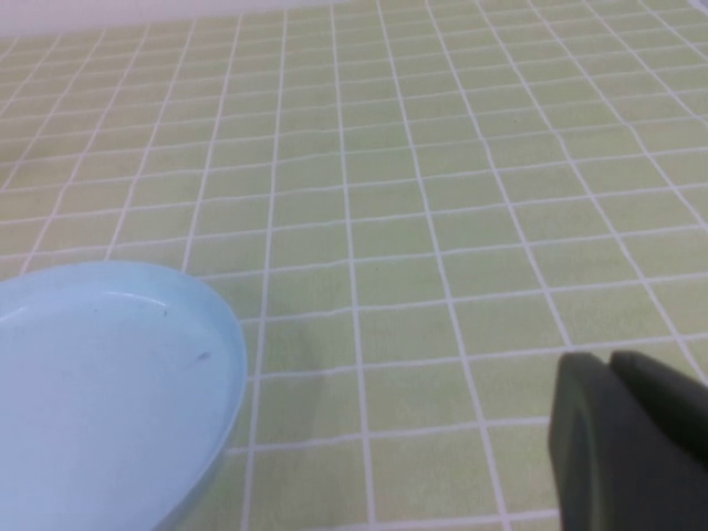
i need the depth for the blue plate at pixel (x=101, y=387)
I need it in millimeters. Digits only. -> 315
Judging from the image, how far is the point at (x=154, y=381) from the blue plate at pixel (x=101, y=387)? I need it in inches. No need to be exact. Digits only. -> 1
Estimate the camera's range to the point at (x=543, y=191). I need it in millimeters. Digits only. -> 409
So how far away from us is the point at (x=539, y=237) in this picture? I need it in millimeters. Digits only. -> 376
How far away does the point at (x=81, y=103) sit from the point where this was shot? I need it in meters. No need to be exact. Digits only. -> 0.56
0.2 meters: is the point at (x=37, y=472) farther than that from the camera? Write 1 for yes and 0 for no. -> 1
